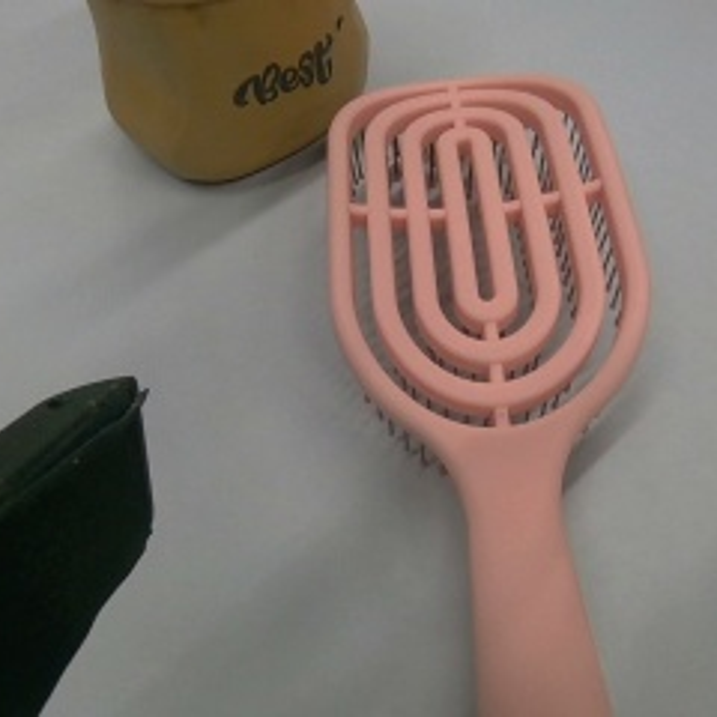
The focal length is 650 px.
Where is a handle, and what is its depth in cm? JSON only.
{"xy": [536, 661], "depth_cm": 11.7}
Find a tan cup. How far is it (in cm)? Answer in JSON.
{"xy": [234, 73], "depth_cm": 17.5}
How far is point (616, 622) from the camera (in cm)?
14.5
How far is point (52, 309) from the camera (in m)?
0.186
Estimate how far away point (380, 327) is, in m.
0.147
